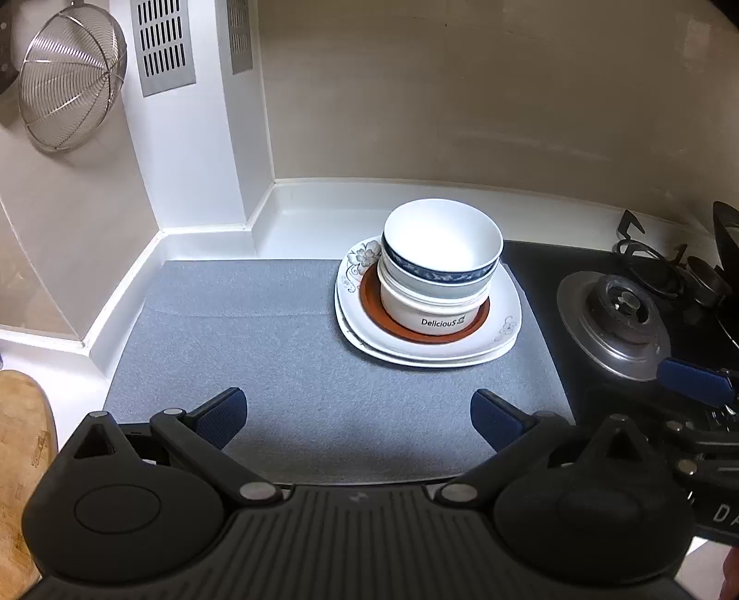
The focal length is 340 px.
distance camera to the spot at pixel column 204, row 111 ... 32.7 centimetres
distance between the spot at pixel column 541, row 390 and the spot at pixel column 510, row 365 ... 4.4 centimetres
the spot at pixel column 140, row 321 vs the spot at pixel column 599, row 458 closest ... the spot at pixel column 599, row 458
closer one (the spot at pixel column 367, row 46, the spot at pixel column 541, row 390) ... the spot at pixel column 541, row 390
